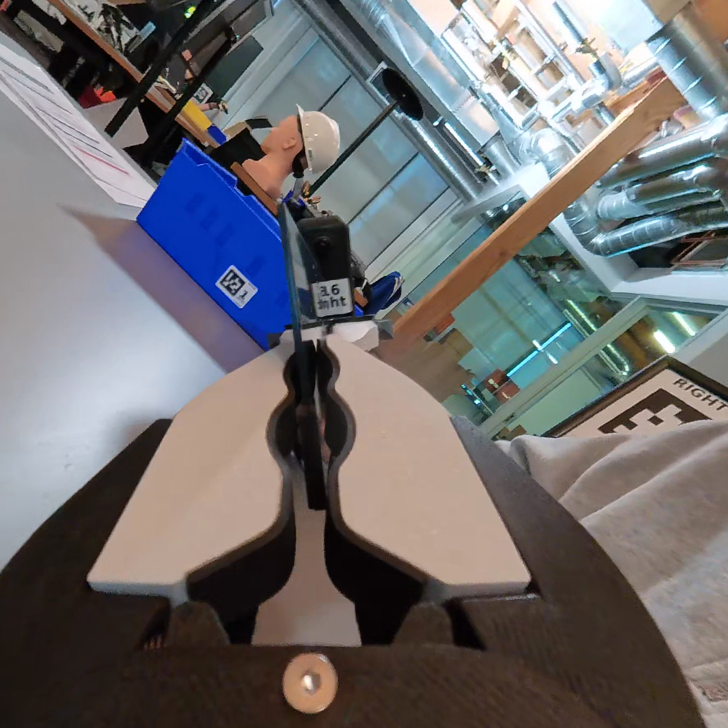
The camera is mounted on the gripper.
Q1. Does the surface at [70, 272] appear closer to the camera than the surface at [126, 584] in this picture?
A1. nope

Q2. Between the surface at [164, 364] and the surface at [60, 512], what's closest to the camera?
A2. the surface at [60, 512]

Q3. what is distance between the surface at [564, 575] and the surface at [126, 584]
(Unit: m)
A3. 0.06 metres

Q4. Which is closer: the surface at [564, 575], the surface at [141, 248]?
A4. the surface at [564, 575]

Q5. Guess how far the surface at [34, 47] is from the lens. (Unit: m)
A5. 4.37 metres

Q6. Quick check: how far is the surface at [34, 47] from the surface at [60, 512]? (Unit: m)
A6. 6.33 metres

Q7. Q: distance between the surface at [70, 272] and the surface at [141, 248]? (Unit: m)
A7. 0.16 metres

